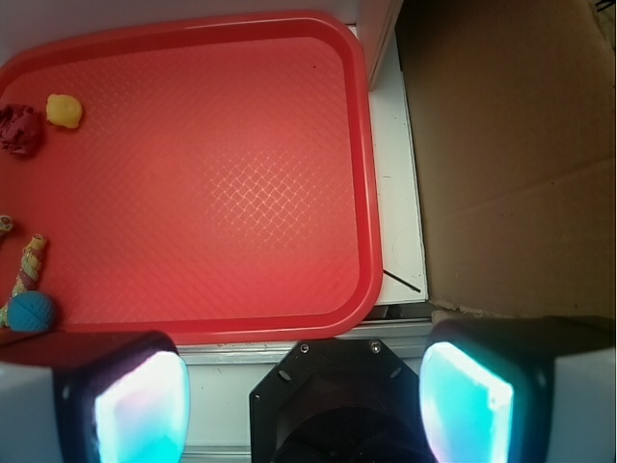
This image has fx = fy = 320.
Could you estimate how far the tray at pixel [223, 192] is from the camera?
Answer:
Around 28.6 cm.
